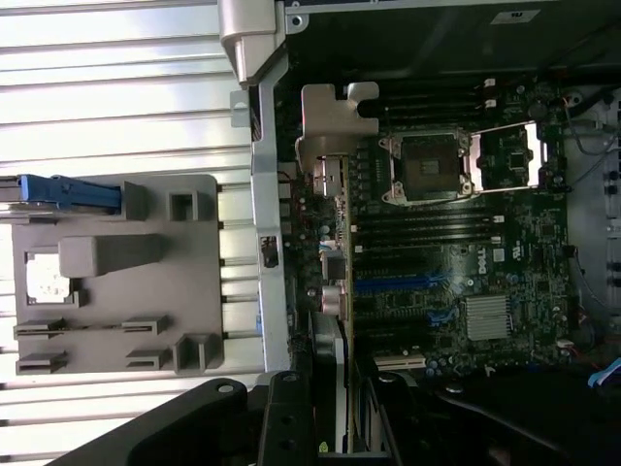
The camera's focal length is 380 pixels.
In this image, is the spot at pixel (252, 415) over 20 centimeters away from the camera? Reply YES or NO. -> NO
What's the camera's distance to the spot at pixel (202, 293) (cm)? Leave out the unit. -> 40.6
how far is the spot at pixel (54, 192) from the spot at pixel (530, 216) in real life
In cm, please. Leave out the unit. -> 42.9
Tell me how far into the scene the spot at pixel (405, 199) sits, measured from the camera. In cm, please. Leave out the unit. -> 39.0
